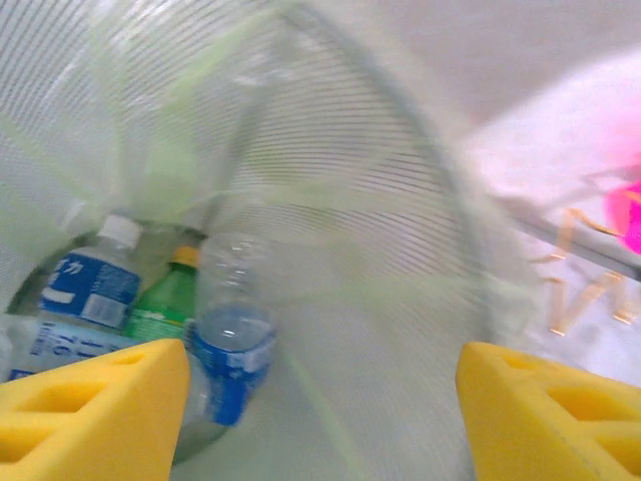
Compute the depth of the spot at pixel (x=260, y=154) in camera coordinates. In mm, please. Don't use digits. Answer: two hundred thirty-six millimetres
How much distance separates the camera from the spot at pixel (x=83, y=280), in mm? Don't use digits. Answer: two hundred ninety-seven millimetres
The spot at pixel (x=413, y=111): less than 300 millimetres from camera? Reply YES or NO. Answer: YES
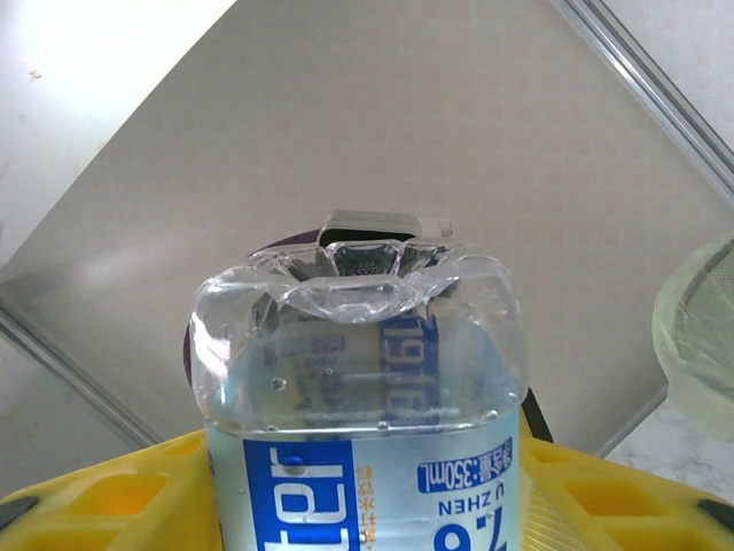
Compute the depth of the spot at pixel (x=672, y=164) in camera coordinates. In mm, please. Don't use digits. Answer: seven hundred seventy-six millimetres
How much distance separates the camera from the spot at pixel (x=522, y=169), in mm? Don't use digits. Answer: seven hundred fifty-six millimetres
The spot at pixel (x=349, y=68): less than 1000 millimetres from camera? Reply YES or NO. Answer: YES
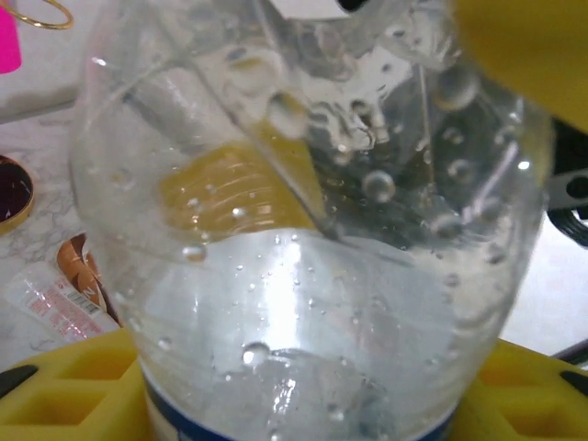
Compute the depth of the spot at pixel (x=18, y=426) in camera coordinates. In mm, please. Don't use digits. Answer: fifty millimetres
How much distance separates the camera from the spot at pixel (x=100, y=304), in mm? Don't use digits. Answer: four hundred twenty-four millimetres
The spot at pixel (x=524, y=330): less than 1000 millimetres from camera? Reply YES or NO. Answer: YES
